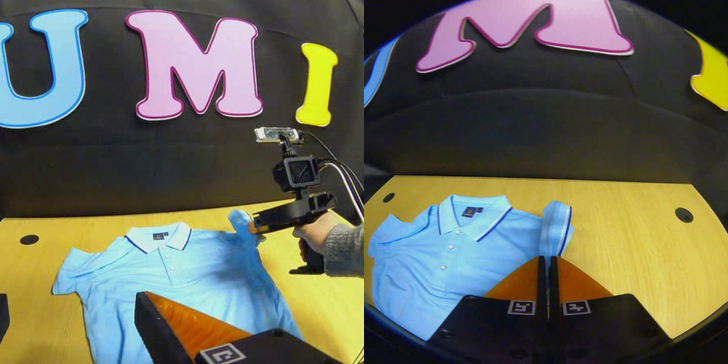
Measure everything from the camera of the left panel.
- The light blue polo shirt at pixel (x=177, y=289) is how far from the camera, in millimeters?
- I'd say 486 mm.
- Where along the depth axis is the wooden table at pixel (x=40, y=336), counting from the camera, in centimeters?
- 31.0 cm, roughly.
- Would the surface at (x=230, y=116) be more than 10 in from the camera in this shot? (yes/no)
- yes
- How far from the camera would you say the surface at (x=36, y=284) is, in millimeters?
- Roughly 429 mm from the viewpoint.
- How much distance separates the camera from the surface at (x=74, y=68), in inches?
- I'd say 19.1 in.
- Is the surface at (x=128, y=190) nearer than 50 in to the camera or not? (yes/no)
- yes
